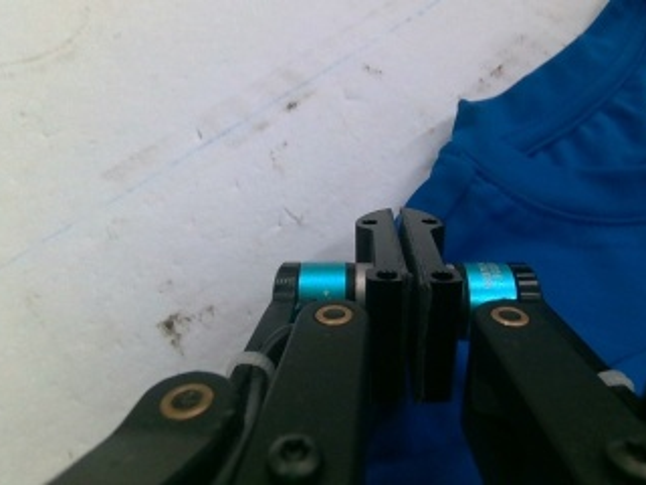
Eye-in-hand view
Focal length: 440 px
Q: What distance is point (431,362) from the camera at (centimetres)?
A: ~8.1 centimetres.
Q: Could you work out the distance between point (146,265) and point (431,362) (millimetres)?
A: ~75 millimetres.
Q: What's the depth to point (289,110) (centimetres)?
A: ~14.0 centimetres.
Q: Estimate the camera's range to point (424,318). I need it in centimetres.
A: ~8.0 centimetres.
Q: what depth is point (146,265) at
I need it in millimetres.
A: ~114 millimetres.
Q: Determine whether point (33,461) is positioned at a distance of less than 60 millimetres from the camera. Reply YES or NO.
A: NO.
